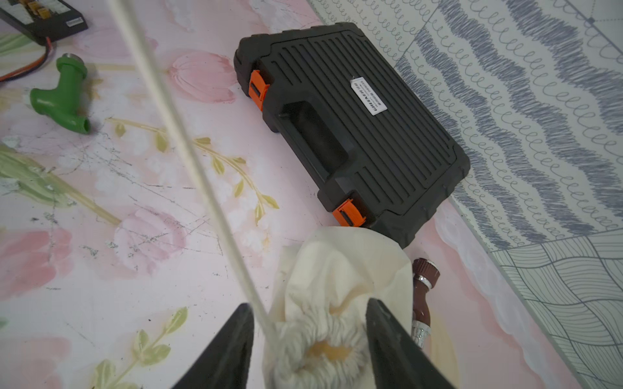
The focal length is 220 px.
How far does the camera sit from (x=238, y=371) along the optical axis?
0.078 metres

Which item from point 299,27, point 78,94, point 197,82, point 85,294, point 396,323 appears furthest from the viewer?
point 299,27

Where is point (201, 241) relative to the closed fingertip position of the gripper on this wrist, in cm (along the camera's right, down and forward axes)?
(-13.3, 0.9, 17.3)

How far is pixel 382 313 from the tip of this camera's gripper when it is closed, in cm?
3.1

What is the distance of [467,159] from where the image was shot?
38.7 cm

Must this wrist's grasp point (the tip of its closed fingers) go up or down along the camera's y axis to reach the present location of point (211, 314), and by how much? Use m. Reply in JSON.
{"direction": "down", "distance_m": 0.079}

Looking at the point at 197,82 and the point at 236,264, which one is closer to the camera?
the point at 236,264

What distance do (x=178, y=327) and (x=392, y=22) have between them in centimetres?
59.7

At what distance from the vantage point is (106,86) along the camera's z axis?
0.305 meters

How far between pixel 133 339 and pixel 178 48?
15.78 inches

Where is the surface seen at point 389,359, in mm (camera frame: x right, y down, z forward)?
(27, 53, 73)

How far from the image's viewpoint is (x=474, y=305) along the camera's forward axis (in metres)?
0.368

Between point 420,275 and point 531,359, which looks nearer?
point 420,275

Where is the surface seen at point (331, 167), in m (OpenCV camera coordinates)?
(0.036, -0.033, 0.337)

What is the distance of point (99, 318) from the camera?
0.212 meters

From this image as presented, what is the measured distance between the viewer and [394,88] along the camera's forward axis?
401 millimetres

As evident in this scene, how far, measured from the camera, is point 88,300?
215 millimetres

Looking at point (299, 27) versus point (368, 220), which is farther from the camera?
point (299, 27)

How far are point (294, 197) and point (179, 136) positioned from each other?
17.9 centimetres

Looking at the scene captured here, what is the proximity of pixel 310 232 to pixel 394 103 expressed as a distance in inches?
10.21

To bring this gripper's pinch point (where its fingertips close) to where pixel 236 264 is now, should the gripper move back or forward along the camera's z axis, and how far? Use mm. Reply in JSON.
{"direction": "forward", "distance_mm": 175}

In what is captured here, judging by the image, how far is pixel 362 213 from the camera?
284mm

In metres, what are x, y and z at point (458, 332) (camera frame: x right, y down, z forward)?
(0.234, 0.208, 0.339)

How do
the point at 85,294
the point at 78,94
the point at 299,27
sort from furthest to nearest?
the point at 299,27 → the point at 78,94 → the point at 85,294

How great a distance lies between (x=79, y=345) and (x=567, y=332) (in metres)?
0.726

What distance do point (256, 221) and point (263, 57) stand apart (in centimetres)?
22.1

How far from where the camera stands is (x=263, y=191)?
1.055ft
